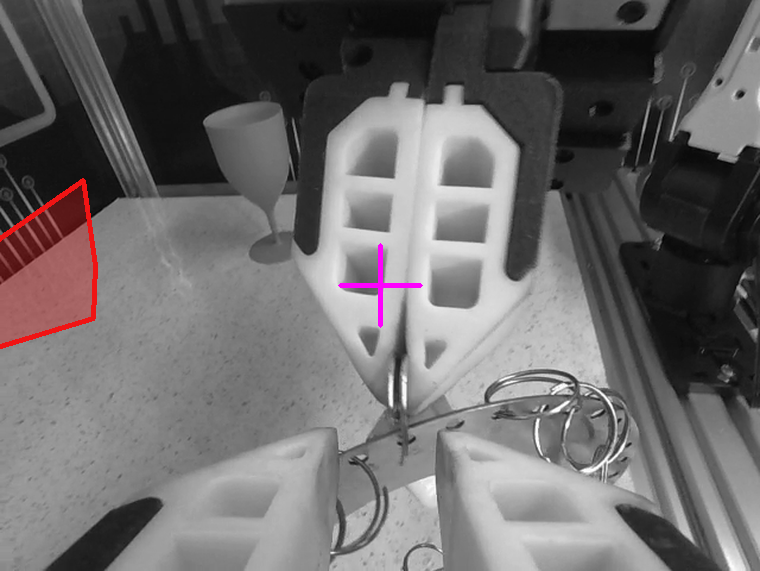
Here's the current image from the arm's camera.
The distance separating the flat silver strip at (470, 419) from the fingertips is 2.6cm.
